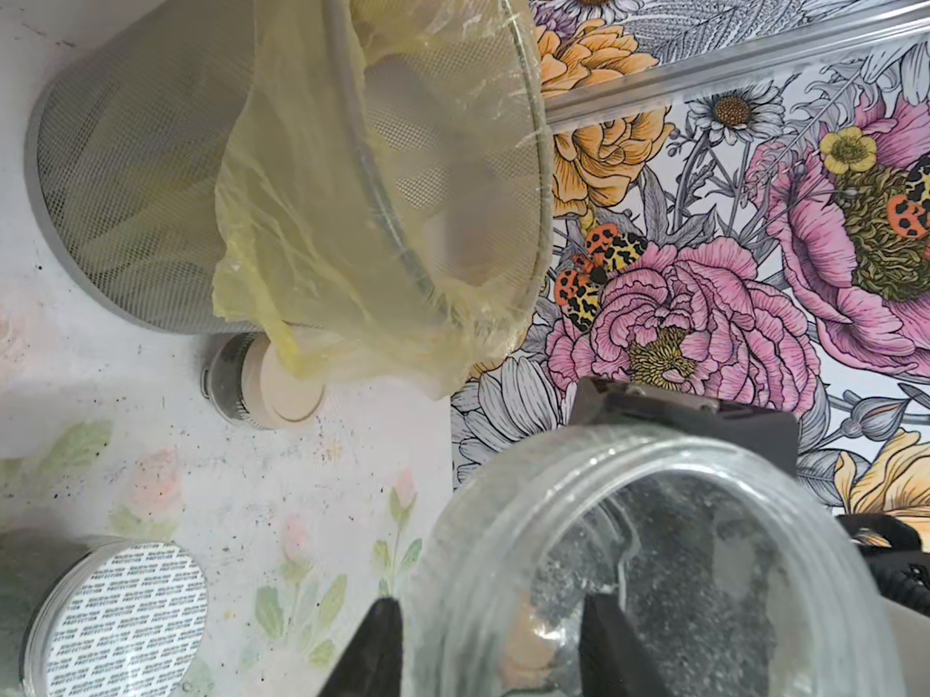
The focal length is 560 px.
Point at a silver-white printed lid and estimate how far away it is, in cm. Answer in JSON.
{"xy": [117, 630], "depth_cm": 27.8}
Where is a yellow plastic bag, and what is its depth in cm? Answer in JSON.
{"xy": [368, 159], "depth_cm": 23.5}
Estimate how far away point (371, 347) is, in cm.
27.8
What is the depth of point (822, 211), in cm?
72.4
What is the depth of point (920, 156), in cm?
68.5
